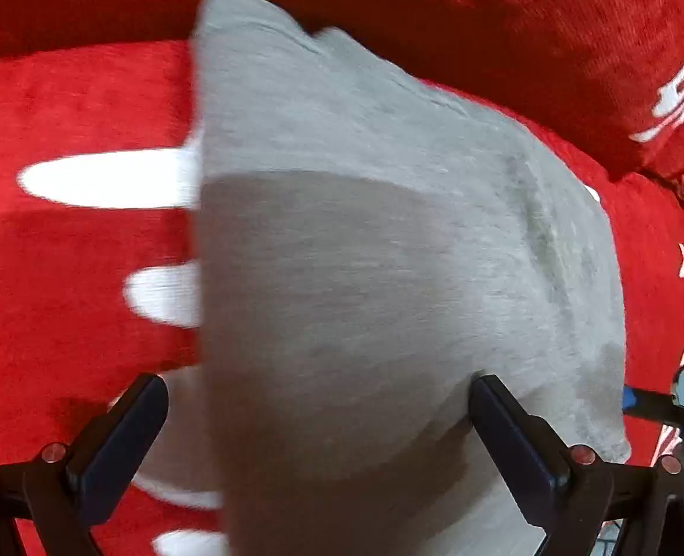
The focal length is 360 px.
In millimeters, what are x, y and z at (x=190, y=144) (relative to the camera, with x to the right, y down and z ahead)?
(-59, -53, 127)

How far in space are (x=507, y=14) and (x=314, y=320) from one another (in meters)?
0.168

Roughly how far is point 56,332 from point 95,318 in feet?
0.058

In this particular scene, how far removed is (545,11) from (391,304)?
16.4 centimetres

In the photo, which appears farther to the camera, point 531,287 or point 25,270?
point 531,287

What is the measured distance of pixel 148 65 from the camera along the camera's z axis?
12.2cm

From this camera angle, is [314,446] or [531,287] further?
[531,287]

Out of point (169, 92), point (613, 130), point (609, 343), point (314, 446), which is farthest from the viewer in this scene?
point (613, 130)

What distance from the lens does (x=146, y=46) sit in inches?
4.83

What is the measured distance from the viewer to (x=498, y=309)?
0.413 feet

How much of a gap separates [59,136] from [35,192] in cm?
2.5

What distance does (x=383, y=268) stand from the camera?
113 mm

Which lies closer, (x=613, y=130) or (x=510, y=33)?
(x=510, y=33)

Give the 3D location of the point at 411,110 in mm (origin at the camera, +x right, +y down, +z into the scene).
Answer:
(30, -69, 138)

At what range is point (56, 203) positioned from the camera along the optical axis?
10.3 cm

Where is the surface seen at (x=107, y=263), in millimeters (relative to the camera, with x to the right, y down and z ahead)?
(-84, -5, 111)

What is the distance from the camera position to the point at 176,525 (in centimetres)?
10.8

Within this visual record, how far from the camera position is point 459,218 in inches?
5.14

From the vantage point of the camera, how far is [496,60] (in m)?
0.168

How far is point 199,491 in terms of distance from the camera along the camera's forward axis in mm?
111

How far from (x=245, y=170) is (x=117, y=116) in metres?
0.069

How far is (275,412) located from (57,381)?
85 mm

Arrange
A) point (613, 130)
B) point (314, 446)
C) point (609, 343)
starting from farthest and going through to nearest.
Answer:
point (613, 130), point (609, 343), point (314, 446)
